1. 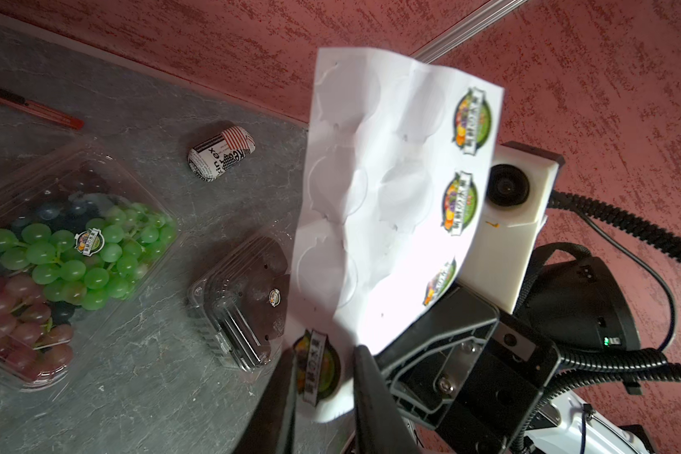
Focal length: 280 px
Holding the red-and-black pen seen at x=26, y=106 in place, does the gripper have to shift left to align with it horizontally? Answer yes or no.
yes

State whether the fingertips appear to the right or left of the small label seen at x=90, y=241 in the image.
right

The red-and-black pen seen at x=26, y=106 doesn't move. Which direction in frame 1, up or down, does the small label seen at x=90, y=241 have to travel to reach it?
up

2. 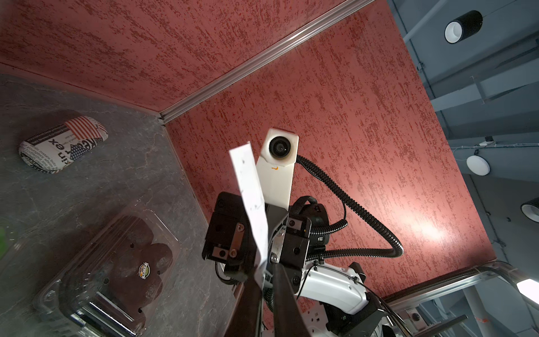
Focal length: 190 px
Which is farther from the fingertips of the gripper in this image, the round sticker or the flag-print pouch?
the flag-print pouch

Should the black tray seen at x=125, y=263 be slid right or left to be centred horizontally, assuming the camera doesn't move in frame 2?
right

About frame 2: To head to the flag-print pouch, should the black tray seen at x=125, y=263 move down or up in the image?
up

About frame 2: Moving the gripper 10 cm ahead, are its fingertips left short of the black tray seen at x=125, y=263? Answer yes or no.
yes

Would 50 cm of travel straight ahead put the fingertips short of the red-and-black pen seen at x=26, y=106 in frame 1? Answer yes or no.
no

